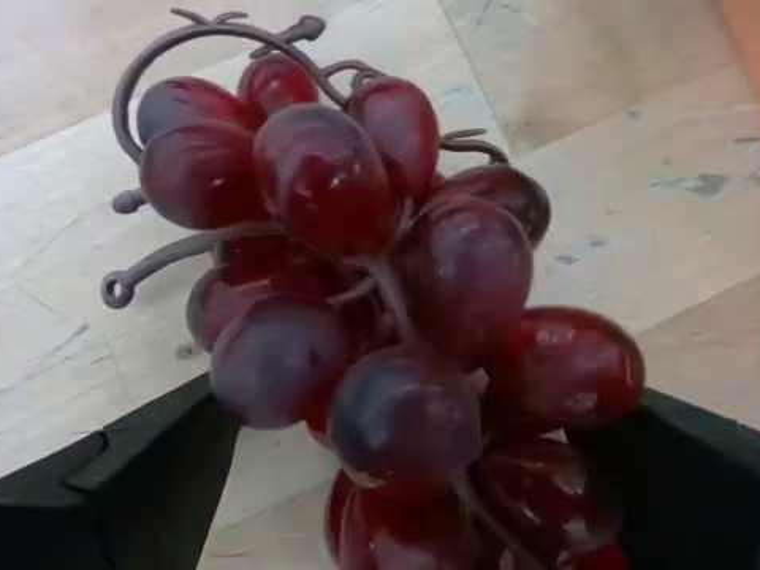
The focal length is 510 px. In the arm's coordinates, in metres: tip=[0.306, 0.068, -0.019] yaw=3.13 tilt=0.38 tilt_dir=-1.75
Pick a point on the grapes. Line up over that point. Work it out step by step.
Grapes: at (383, 339)
Spot straight below the gripper: (395, 380)
Error right in the image ≈ -0.007 m
Error up in the image ≈ 0.011 m
Image right, in the arm's axes = (cos(yaw), sin(yaw)) = (cos(3.13), sin(3.13)) = (-1.000, 0.012)
Image up, in the arm's axes = (-sin(yaw), cos(yaw)) = (-0.012, -1.000)
Move = error right × image right + error up × image up = -0.007 × (-1.000, 0.012) + 0.011 × (-0.012, -1.000) = (0.007, -0.011) m
Goal = tip + move = (0.306, 0.068) + (0.007, -0.011) = (0.313, 0.057) m
Length of the move = √(0.007² + (-0.011)²) = 0.013 m
Already lined up (within 0.02 m)? 0.013 < 0.02, so yes
